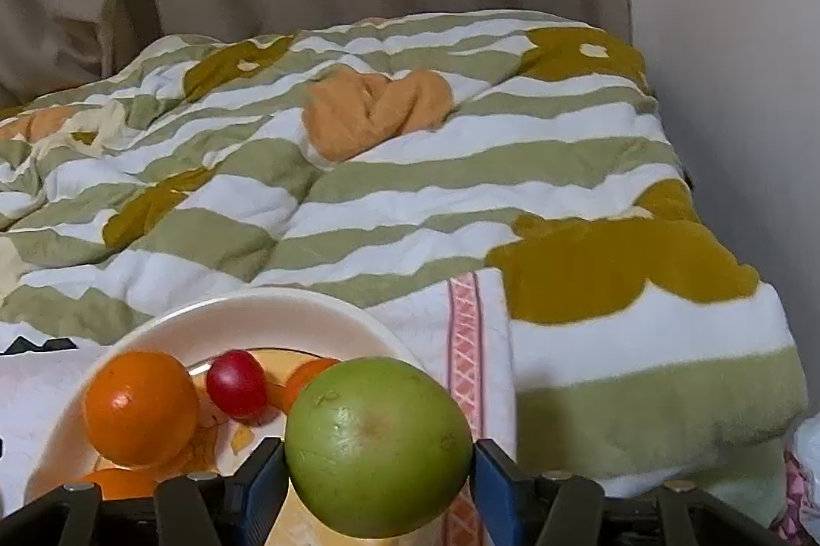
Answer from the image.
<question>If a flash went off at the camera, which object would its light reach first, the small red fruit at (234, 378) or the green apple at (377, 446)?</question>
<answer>The green apple.</answer>
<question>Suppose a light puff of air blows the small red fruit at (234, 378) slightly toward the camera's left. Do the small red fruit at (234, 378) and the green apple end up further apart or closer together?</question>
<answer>Further apart.</answer>
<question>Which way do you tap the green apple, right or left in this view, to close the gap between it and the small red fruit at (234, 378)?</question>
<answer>Left.</answer>
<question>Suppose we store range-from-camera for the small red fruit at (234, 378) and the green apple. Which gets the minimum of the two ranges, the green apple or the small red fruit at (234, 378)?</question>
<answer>The green apple.</answer>
